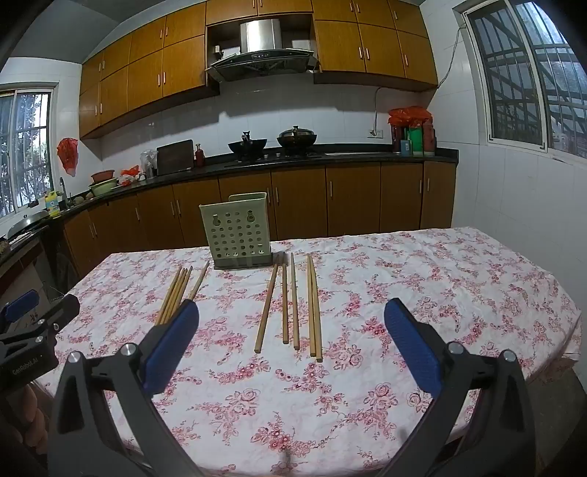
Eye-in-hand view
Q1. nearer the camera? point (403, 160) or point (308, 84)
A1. point (403, 160)

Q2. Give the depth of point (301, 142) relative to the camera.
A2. about 1.63 m

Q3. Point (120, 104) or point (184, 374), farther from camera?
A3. point (120, 104)

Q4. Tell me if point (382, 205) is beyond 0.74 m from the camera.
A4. yes

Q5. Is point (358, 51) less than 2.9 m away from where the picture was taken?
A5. yes

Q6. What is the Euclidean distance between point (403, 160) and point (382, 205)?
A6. about 0.39 m

